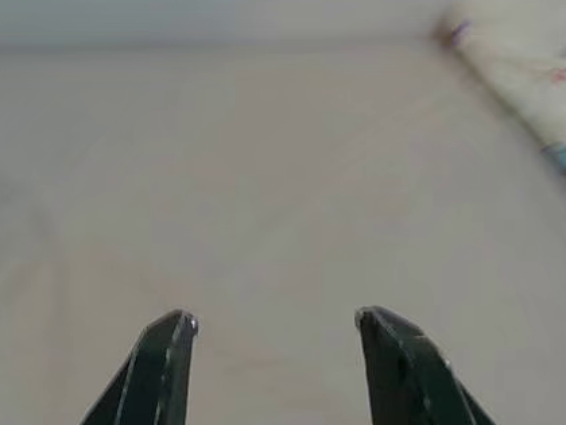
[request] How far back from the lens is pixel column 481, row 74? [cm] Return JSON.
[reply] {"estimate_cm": 88.2}
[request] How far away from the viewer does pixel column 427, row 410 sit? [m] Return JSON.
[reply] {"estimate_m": 0.077}
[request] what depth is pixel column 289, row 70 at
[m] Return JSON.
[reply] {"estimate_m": 0.857}
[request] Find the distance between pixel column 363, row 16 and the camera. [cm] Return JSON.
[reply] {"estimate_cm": 94.2}
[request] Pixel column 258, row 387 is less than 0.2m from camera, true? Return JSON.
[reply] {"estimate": false}
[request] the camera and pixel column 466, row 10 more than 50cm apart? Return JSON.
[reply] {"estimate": true}
